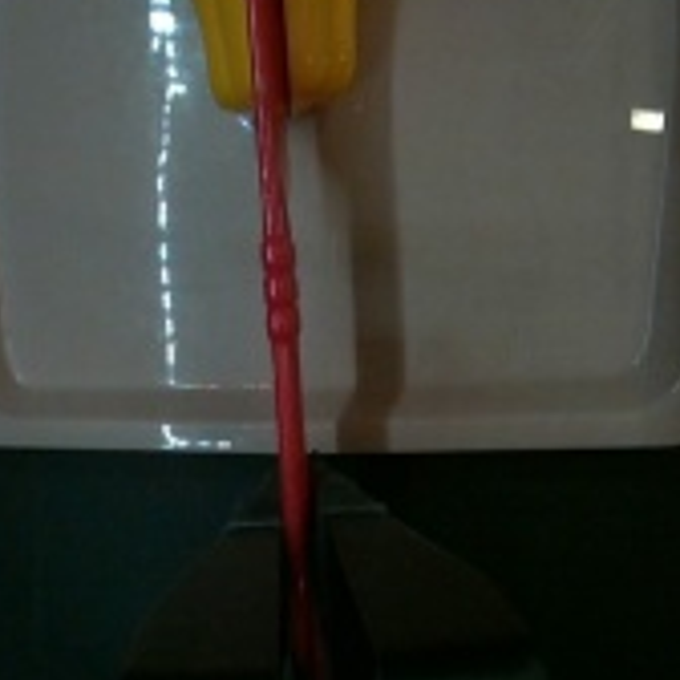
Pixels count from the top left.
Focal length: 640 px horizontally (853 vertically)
The surface at (x=495, y=240) is how far from the surface at (x=82, y=427)? Report lengths in centimeters.
11.2 centimetres
Judging from the image, how far is the surface at (x=621, y=402) from the surface at (x=544, y=172)? Report lengths in centimeters.
4.4 centimetres
Determine the distance from the surface at (x=629, y=62) to the surface at (x=467, y=374). Report lengths in centimeters.
6.3 centimetres
